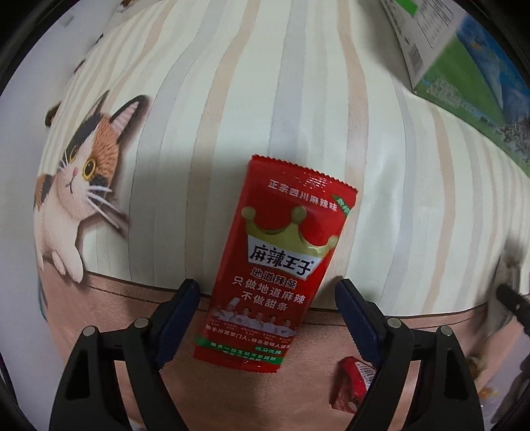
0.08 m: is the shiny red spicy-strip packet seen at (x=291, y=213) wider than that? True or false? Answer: False
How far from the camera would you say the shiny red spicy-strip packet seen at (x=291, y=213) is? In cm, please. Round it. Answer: 9 cm.
